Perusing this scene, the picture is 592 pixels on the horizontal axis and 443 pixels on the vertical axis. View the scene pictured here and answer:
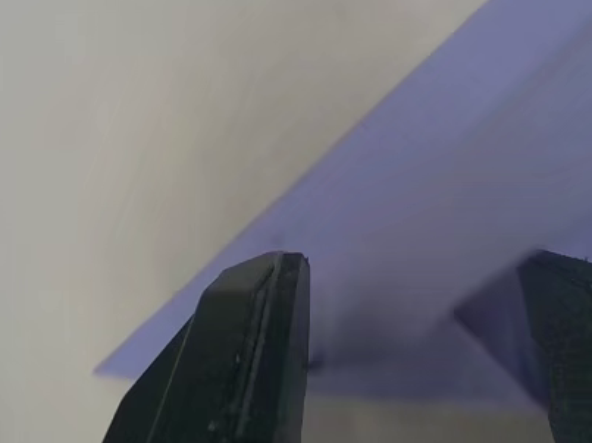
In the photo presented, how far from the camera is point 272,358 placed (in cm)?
6.7

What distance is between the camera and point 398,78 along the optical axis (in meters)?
0.147

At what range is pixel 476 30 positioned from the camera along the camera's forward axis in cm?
13.8

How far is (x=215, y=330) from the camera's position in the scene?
7.0cm

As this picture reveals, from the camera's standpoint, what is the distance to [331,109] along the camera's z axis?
152 mm

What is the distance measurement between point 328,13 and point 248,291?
106 millimetres

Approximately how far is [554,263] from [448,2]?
0.295 feet

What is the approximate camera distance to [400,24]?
15.0 centimetres

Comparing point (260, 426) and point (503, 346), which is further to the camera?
point (503, 346)

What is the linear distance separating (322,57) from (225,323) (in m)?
0.103

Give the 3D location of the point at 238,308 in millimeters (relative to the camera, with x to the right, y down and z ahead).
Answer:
(-7, 11, 73)

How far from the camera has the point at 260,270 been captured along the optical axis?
8.2 cm

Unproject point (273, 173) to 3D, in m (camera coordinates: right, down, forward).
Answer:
(-0.005, -0.012, 0.153)

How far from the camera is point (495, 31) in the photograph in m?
0.136

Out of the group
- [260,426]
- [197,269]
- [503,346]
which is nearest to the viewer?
[260,426]

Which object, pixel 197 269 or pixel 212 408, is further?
pixel 197 269

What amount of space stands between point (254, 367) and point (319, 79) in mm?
105

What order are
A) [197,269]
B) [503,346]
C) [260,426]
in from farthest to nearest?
[197,269] > [503,346] > [260,426]

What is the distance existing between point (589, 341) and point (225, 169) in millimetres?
109

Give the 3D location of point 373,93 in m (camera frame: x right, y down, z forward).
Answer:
(0.020, -0.033, 0.148)

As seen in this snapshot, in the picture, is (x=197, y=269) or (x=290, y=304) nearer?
(x=290, y=304)

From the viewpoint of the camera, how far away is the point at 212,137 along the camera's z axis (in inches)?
6.35

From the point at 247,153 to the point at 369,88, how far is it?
37 mm
